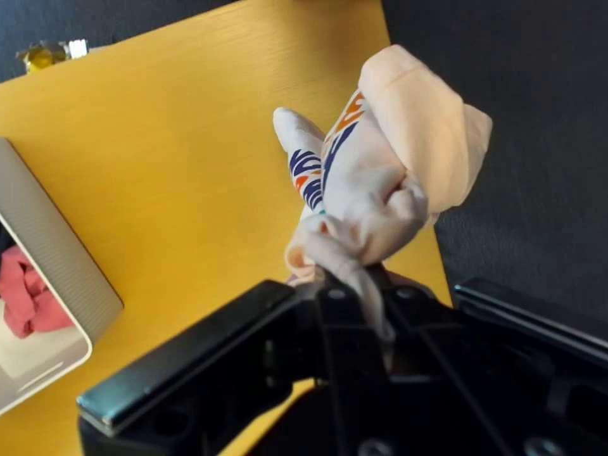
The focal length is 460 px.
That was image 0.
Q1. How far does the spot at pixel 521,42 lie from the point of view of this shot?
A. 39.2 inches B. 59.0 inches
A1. B

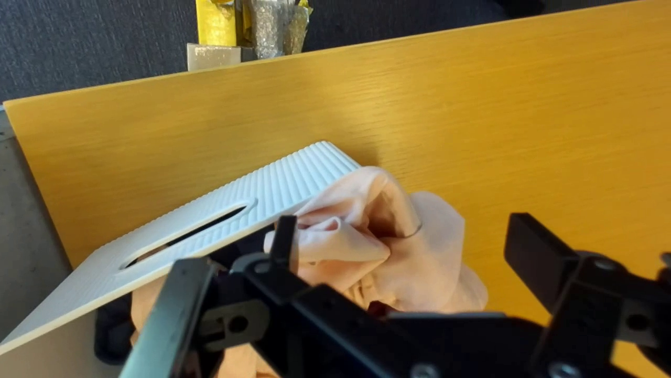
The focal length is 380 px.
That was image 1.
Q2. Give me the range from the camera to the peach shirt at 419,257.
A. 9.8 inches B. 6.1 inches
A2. A

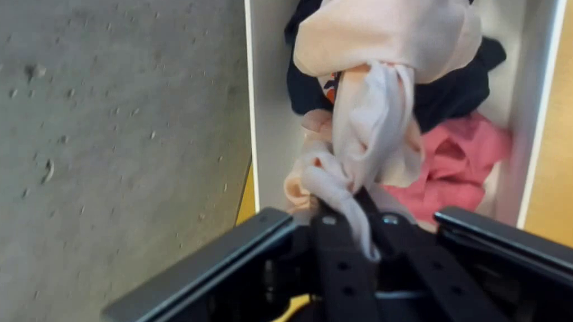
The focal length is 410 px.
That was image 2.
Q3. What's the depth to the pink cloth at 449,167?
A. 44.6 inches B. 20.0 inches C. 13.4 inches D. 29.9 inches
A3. B

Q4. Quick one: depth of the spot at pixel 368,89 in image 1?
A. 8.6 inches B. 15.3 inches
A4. B

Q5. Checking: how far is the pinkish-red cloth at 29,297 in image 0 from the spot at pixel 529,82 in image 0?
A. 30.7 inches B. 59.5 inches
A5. B

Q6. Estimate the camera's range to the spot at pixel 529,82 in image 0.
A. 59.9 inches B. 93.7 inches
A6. A

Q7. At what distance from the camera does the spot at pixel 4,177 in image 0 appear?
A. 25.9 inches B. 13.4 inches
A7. A

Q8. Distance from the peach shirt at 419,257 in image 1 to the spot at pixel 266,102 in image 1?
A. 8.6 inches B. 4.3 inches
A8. A

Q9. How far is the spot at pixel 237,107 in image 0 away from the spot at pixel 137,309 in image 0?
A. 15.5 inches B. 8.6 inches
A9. A

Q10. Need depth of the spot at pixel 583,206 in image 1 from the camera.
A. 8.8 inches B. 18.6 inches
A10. B

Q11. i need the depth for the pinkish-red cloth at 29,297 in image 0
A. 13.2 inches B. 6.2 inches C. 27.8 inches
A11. C

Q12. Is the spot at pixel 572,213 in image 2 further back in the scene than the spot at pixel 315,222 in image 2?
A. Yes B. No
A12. A

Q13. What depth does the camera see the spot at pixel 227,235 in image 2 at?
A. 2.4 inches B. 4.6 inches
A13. B

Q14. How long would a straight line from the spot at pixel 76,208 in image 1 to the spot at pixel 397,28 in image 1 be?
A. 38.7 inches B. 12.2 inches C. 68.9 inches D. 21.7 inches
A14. A

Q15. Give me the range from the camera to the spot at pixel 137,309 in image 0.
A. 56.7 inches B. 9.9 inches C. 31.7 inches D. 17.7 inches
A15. C

